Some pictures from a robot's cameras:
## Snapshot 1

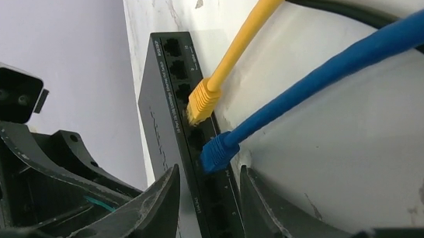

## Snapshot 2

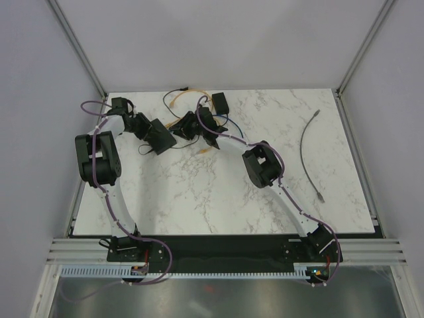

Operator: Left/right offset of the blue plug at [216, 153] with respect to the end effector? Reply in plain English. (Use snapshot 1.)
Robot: 0.004 m to the right, more or less.
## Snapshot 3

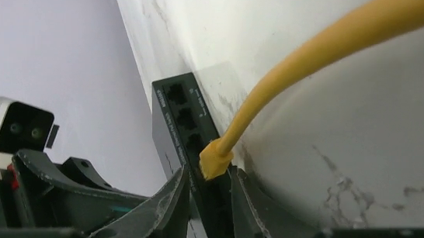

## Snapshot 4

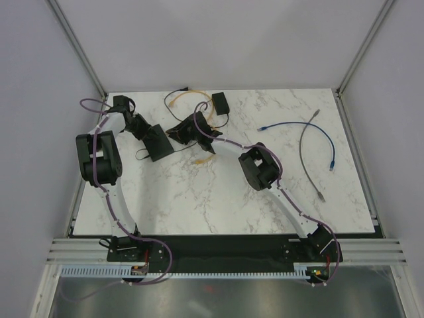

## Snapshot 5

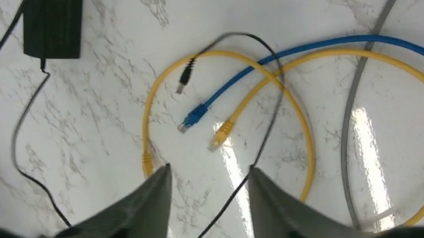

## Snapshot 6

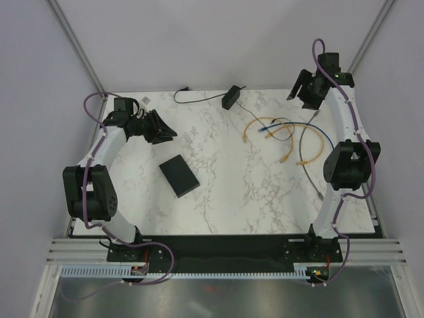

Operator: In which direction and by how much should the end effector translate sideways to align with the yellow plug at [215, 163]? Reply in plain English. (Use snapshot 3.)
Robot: 0.003 m to the right to line up with the yellow plug at [215, 163].
